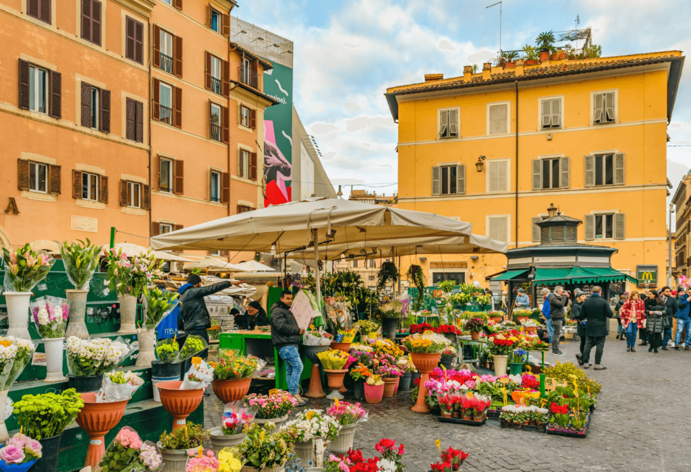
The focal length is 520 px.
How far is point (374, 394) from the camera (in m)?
7.465
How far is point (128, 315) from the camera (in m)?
4.953
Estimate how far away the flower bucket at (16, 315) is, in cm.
375.8
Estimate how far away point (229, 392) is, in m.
4.893
